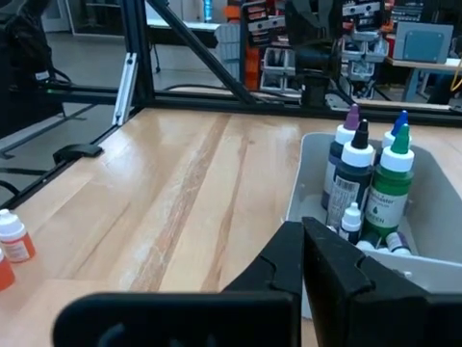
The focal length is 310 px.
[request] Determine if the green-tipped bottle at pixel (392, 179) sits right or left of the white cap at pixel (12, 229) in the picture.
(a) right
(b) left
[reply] a
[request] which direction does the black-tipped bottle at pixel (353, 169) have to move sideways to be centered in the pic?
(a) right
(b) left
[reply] b
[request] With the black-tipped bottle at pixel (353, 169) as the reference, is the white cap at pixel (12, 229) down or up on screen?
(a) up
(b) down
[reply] b
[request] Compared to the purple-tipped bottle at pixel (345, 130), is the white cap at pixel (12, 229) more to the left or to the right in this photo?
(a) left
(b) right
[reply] a
